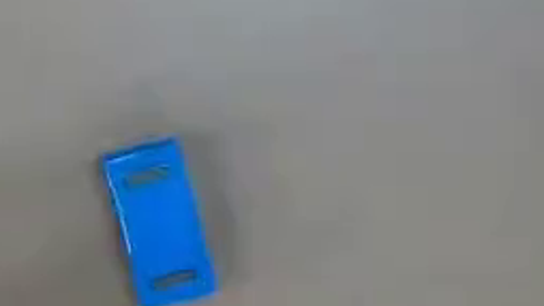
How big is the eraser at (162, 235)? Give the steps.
True span ≈ 11.3 cm
Edges: (139, 144), (181, 305)
Apparent span = √((181 − 139)² + (305 − 144)²) = 166 px
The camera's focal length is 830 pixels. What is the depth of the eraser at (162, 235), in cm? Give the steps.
Depth = focal length × true span / apparent span = 830 × 11.3 / 166 = 56.5 cm
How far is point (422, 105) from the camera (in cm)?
57.8
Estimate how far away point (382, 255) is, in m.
0.584
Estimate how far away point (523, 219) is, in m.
0.582
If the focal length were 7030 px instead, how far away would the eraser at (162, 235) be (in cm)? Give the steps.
Depth = focal length × true span / apparent span = 7030 × 11.3 / 166 = 478.5 cm
